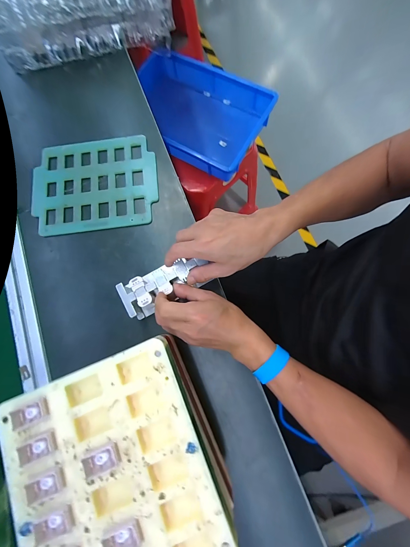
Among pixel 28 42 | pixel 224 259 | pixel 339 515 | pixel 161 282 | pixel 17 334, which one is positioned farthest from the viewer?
pixel 339 515

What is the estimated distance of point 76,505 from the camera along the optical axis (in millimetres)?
205

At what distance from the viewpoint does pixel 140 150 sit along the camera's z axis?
0.423 metres

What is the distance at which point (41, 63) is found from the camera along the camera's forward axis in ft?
1.564

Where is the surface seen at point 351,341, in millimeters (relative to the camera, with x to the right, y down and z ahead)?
(192, 90, 297)

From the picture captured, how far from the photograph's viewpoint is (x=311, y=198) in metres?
0.301

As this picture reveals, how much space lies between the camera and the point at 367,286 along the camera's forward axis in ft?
0.921

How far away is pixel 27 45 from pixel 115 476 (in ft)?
2.402

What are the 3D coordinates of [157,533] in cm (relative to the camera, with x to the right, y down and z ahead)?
(-4.1, 22.7, 19.8)

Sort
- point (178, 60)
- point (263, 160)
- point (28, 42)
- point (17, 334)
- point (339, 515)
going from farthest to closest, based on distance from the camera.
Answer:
point (263, 160), point (339, 515), point (178, 60), point (28, 42), point (17, 334)

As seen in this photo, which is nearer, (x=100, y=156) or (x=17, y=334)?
(x=17, y=334)

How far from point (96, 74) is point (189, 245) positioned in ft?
1.661

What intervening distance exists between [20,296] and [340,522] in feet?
3.906

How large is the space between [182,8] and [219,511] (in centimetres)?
184.9

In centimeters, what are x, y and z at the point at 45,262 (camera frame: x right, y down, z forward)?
(-27.4, -1.9, 39.0)

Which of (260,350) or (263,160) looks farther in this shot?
(263,160)

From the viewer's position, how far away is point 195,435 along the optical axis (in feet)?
0.699

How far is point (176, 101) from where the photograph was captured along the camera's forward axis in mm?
735

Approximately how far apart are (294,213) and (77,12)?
0.559 metres

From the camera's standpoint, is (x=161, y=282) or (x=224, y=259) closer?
(x=224, y=259)

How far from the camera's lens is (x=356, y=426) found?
0.249 meters

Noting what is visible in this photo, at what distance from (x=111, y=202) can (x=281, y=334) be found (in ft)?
1.267

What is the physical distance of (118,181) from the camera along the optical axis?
0.413 m
